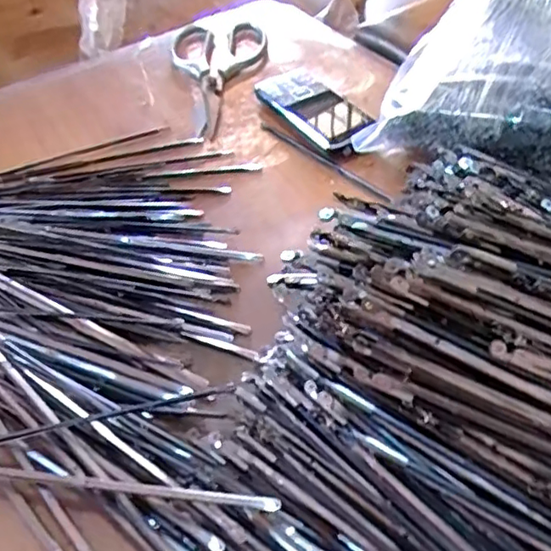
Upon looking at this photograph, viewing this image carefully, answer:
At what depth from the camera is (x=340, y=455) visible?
0.290 meters

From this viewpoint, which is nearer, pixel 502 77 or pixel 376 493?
pixel 376 493

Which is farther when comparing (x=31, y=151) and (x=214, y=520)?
(x=31, y=151)

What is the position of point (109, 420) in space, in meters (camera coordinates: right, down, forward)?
(-0.084, 0.074, 0.315)

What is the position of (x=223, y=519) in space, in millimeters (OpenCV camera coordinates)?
(-24, 113, 288)

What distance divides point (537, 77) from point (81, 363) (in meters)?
0.356

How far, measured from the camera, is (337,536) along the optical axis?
279 millimetres

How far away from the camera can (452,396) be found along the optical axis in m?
0.268

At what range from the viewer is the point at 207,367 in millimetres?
370

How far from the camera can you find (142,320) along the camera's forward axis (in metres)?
0.377

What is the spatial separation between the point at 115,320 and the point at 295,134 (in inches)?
9.02

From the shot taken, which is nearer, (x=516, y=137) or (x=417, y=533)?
(x=417, y=533)

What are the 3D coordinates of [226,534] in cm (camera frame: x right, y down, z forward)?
(-2.3, 12.0, 28.7)

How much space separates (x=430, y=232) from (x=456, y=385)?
0.238 feet

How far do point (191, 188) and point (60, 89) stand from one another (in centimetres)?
21.3

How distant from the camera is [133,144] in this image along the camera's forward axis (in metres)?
0.522

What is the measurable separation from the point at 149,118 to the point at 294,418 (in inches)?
15.30

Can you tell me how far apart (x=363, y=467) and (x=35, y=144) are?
50.8cm

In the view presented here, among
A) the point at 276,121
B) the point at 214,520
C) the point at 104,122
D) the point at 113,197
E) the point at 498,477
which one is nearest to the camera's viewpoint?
the point at 498,477

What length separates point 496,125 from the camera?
42.4 cm

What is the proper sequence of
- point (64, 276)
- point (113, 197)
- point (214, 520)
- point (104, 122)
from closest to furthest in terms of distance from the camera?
point (214, 520) < point (64, 276) < point (113, 197) < point (104, 122)

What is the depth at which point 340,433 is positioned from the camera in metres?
0.290

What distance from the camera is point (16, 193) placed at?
0.477 metres
